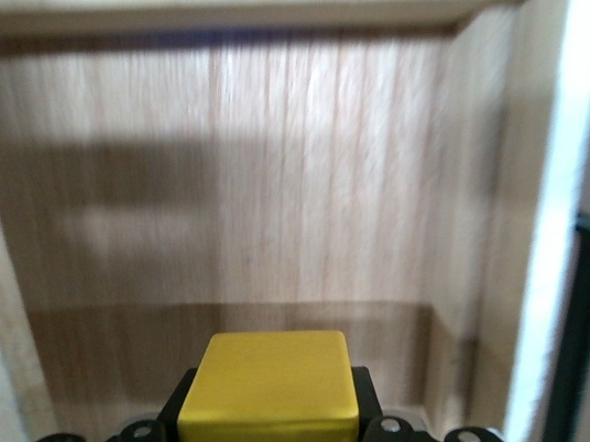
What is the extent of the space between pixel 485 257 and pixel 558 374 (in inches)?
1.98

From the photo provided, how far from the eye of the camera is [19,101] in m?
0.166

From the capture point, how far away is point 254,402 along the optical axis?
0.389 feet

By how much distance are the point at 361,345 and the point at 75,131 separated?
14.9 centimetres

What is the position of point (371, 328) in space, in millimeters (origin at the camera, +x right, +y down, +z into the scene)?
(34, 47, 186)

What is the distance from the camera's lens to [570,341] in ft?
0.458

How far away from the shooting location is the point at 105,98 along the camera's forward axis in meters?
0.164

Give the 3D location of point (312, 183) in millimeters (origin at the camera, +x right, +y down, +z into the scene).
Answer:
(7, -15, 172)

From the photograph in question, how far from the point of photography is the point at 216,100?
0.535ft

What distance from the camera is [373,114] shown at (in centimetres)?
16.2

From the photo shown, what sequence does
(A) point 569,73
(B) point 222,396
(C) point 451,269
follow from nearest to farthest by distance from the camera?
(A) point 569,73, (B) point 222,396, (C) point 451,269

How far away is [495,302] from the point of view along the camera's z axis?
0.132 meters

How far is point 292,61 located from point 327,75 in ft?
0.045

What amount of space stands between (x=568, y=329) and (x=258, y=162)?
12.6cm

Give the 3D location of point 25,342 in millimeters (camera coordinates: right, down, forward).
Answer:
(-86, 39, 137)

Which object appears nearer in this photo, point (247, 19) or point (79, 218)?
point (247, 19)

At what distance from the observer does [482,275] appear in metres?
0.141

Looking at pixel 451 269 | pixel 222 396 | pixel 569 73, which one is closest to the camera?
pixel 569 73

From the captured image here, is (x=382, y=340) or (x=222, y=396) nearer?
(x=222, y=396)

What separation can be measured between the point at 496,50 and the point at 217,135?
0.330ft

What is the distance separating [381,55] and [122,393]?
18.5cm

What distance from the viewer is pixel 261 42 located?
0.155 m

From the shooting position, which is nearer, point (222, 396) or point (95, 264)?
point (222, 396)
